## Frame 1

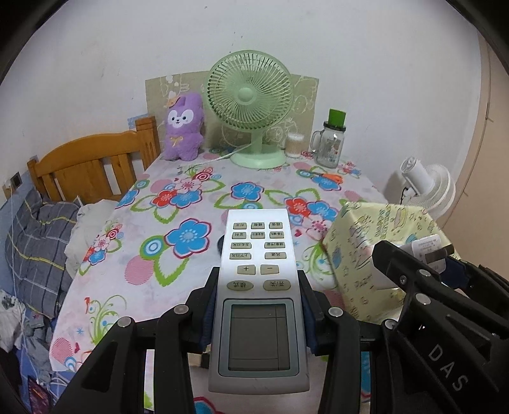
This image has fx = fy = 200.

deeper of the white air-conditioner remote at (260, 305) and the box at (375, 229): the box
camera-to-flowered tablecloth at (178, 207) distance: 15.4 in
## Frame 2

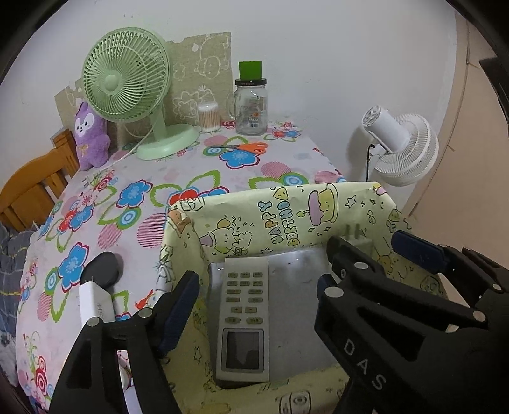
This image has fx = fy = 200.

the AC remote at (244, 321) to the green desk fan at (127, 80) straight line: 16.0 in
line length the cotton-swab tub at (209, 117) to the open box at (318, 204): 16.4 in
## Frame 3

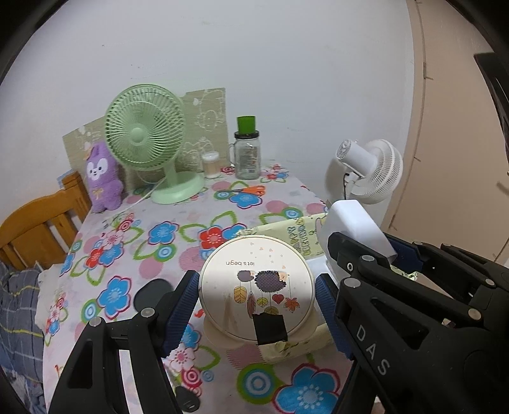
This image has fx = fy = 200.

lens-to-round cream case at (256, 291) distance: 4.5 in
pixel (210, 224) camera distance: 16.7 in
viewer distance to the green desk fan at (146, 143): 13.9 in
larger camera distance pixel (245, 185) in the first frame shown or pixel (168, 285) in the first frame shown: pixel (245, 185) in the first frame shown
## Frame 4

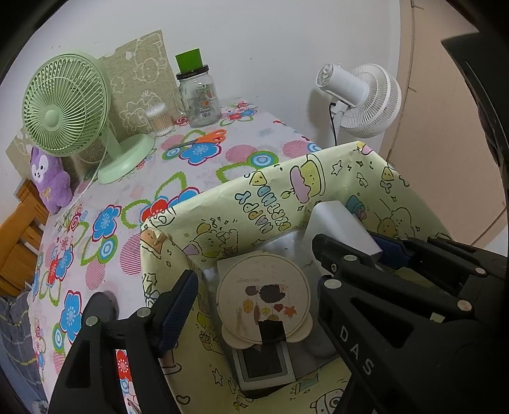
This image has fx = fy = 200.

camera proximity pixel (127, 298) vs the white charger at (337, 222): the white charger at (337, 222)
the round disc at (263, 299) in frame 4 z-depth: 5.5 in
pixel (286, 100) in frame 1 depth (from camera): 15.4 in
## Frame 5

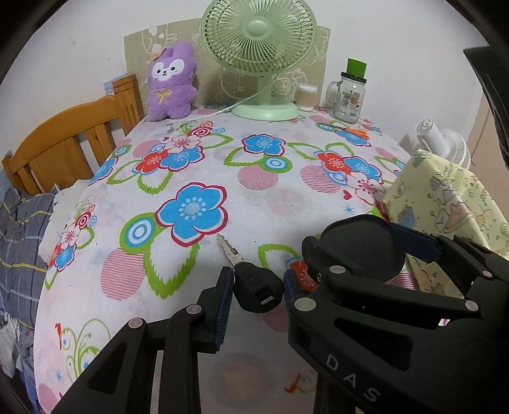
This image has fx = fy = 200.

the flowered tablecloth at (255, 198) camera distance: 9.0 in
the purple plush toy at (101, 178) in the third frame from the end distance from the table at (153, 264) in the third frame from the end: 14.1 in
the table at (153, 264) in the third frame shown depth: 13.1 in
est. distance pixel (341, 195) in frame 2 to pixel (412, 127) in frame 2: 23.4 in
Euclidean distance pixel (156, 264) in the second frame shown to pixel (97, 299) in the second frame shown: 3.6 in
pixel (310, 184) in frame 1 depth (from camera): 19.3 in
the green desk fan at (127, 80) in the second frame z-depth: 8.6 in
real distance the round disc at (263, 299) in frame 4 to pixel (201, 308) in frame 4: 2.0 in
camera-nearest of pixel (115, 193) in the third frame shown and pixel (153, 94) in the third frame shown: pixel (153, 94) in the third frame shown
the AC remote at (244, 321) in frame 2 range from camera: 6.0 in
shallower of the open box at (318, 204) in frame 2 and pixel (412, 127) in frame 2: the open box at (318, 204) in frame 2
